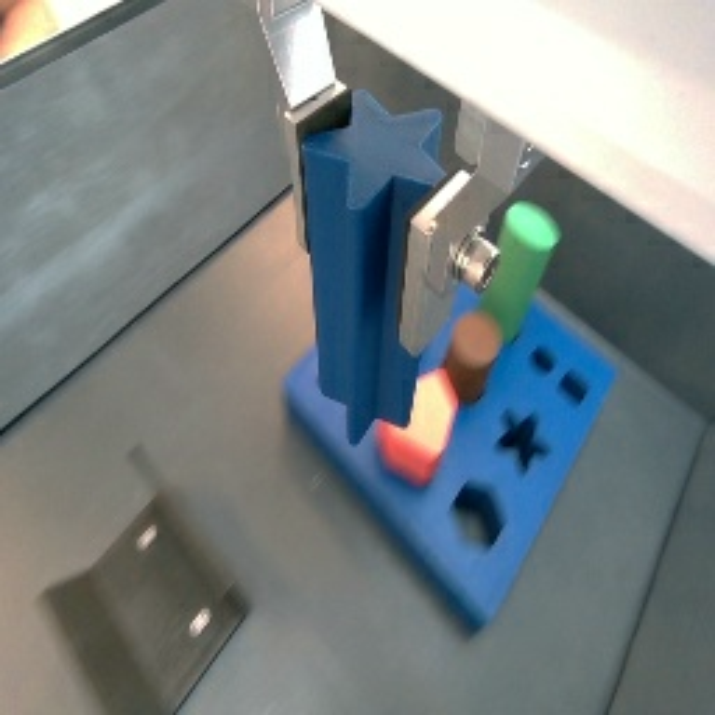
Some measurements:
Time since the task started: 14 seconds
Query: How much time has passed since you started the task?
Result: 14 seconds have passed since I started the task.
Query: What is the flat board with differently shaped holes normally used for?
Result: It is normally used for fitting matching shaped pegs or blocks into its holes.
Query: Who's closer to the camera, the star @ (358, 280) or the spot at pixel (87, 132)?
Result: star @ (358, 280)
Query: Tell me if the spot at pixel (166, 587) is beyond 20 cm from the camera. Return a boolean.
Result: True
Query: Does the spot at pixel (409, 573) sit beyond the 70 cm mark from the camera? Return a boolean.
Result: False
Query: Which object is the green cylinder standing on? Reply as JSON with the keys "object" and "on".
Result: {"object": "green cylinder", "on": "blue board"}
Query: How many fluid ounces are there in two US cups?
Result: 16 fluid ounces
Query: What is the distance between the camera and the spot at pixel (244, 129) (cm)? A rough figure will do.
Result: 55
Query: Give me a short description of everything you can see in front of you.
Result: My metal gripper is holding a tall blue star-shaped block above a grey surface with grey walls around it. Below is a blue board with shaped holes, with a green cylinder, a brown cylinder and a red block on it. A bent metal bracket with two slots is off to the left.
